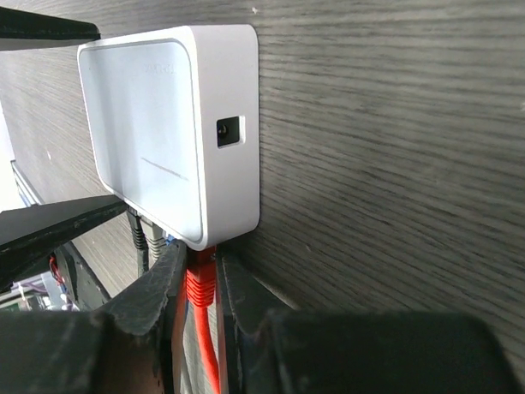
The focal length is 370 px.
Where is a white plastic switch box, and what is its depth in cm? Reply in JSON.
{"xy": [170, 79], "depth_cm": 10.7}
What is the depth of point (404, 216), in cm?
8.5
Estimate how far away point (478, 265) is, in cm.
7.4
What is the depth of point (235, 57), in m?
0.103
